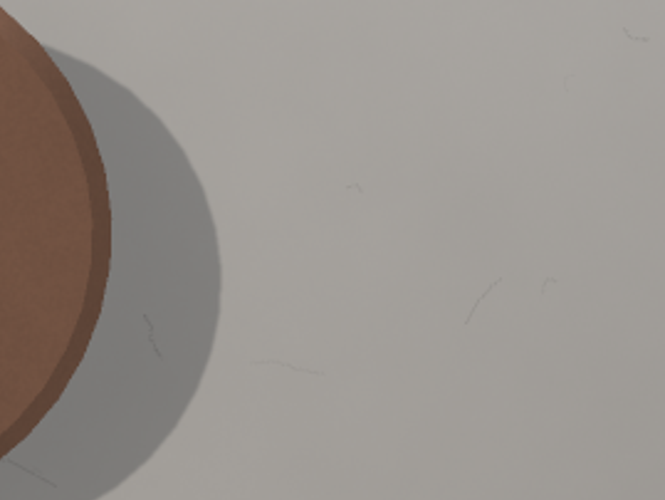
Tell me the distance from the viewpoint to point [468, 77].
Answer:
The camera is 0.258 m from point [468, 77].
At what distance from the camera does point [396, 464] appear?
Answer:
Approximately 0.257 m.
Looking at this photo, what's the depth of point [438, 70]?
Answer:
It's roughly 0.256 m from the lens.
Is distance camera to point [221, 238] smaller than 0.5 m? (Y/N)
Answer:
Y
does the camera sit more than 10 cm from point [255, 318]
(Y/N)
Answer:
Y
